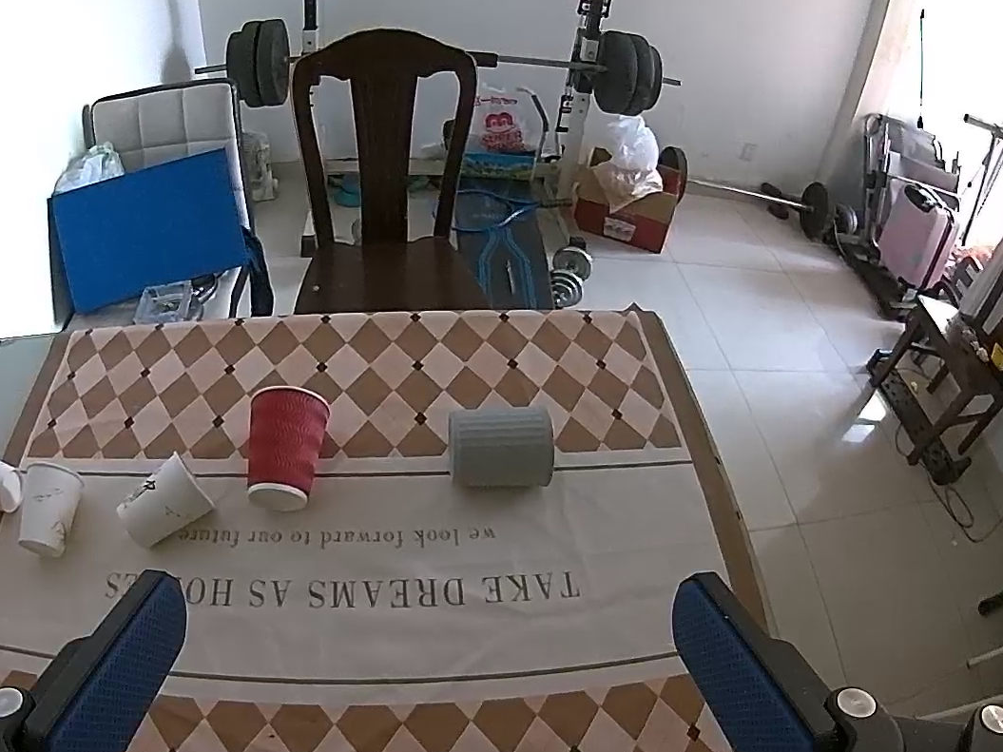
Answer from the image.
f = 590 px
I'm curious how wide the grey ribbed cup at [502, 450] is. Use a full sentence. To grasp the grey ribbed cup at [502, 450], the gripper must open about 10.8 centimeters.
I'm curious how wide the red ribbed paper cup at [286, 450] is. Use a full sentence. To grasp the red ribbed paper cup at [286, 450], the gripper must open about 7.6 centimeters.
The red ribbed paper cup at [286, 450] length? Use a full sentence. A ruler laid along the red ribbed paper cup at [286, 450] would read about 13.0 centimeters.
